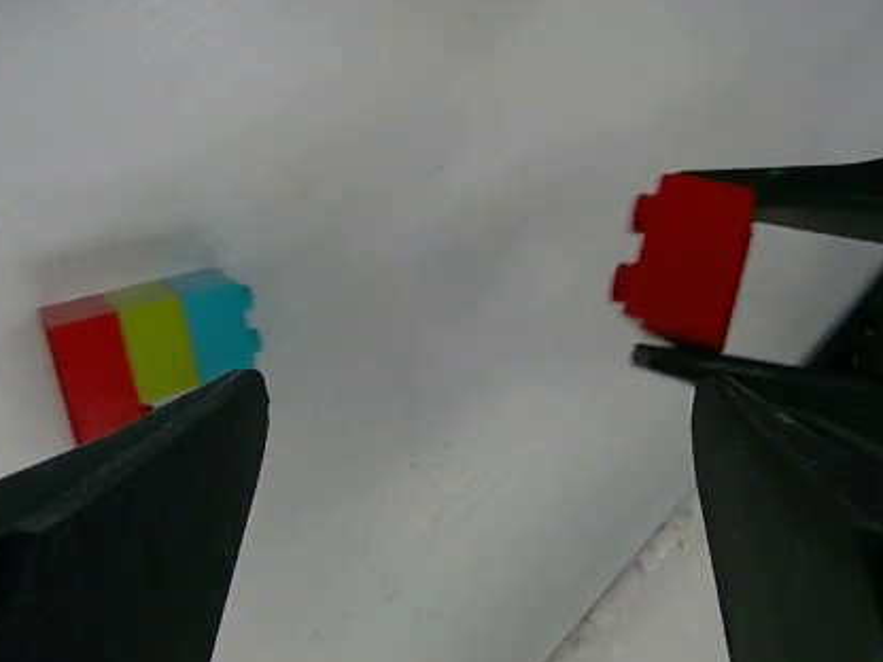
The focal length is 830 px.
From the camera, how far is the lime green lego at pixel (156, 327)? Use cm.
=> Close to 25.8 centimeters.
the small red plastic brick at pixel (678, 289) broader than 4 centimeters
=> no
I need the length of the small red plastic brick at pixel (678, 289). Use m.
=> I'd say 0.034 meters.
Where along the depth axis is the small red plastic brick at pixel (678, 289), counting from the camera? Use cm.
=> About 16.8 centimeters.
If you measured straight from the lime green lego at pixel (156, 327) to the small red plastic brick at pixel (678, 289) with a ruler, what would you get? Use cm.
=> Roughly 17.0 centimeters.
